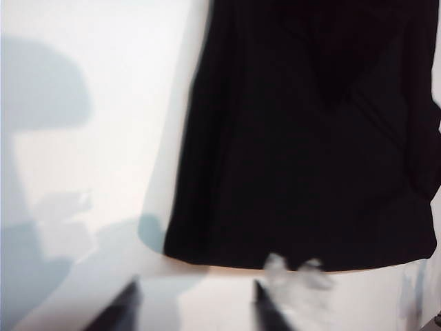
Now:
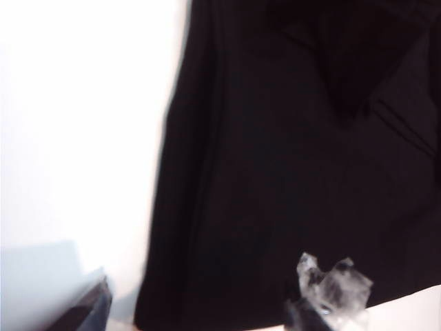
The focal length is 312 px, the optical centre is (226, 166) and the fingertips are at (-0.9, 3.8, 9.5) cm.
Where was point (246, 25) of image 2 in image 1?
[256, 18]
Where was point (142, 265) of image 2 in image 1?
[169, 206]
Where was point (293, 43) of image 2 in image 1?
[292, 35]
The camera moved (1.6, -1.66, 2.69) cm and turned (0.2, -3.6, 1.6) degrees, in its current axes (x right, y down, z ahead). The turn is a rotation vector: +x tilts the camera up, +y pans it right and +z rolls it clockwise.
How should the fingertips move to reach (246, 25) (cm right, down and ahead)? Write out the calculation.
Match in image 1: (256, 18)
Lens distortion: small
Corrected for the turn = (256, 18) rotated by (-0.2, 3.6, -1.6) degrees = (272, 17)
Disparity in x = 272 - 246 = 26 px
Pixels from centre = 272 - 226 = 46 px
Depth = (focal length * move right - pixels from centre * move ahead) / disparity = (312 * 1.6 - 46 * 2.69) / 26 = (499.2 - 123.74) / 26 = 375.46 / 26 = 14.4 cm
Right of the camera = (x - centre x) * depth / focal length = (246 - 226) * 14.4 / 312 = 0.9 cm
Down from the camera = (y - centre y) * depth / focal length = (25 - 166) * 14.4 / 312 = -6.5 cm
From the fingertips = (right, down, depth) - fingertips = (0.9, -6.5, 14.4) - (-0.9, 3.8, 9.5) = (1.8, -10.3, 4.9) cm
Would the fingertips close on that exact spot? no
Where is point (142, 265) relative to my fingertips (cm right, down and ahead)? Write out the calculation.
Match in image 1: (169, 206)
Lens distortion: small
Corrected for the turn = (169, 206) rotated by (-0.2, 3.6, -1.6) degrees = (190, 208)
Disparity in y = 208 - 265 = -57 px
Pixels from centre = 208 - 166 = 42 px
Depth = (focal length * move down - pixels from centre * move ahead) / disparity = (312 * (-1.66) - 42 * 2.69) / (-57) = (-517.92 - 112.98) / (-57) = -630.9 / (-57) = 11.1 cm
Right of the camera = (x - centre x) * depth / focal length = (142 - 226) * 11.1 / 312 = -3.0 cm
Down from the camera = (y - centre y) * depth / focal length = (265 - 166) * 11.1 / 312 = 3.5 cm
From the fingertips = (right, down, depth) - fingertips = (-3.0, 3.5, 11.1) - (-0.9, 3.8, 9.5) = (-2.1, -0.3, 1.6) cm
Would the fingertips close on that exact spot? no
